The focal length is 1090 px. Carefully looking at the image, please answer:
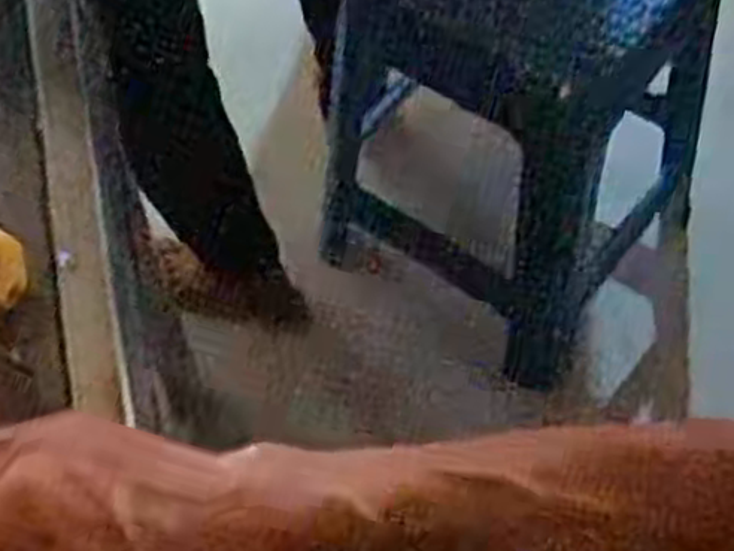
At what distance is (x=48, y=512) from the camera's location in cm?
39.4

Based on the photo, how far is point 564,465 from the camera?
1.497 feet

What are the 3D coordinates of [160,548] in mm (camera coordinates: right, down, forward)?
(-78, 103, 415)

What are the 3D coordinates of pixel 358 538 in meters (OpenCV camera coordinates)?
(-0.003, 0.106, 0.445)

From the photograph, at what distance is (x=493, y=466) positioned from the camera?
0.46 meters

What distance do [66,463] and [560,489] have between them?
19.8cm

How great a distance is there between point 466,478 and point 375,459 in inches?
1.50

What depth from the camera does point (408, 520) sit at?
446mm

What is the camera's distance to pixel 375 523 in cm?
44.5

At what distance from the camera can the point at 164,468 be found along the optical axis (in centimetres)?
43.0

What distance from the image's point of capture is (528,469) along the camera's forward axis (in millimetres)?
455

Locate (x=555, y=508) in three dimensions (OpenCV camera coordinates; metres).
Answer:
(0.078, 0.096, 0.453)

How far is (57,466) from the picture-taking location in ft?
1.30

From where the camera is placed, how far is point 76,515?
0.40m
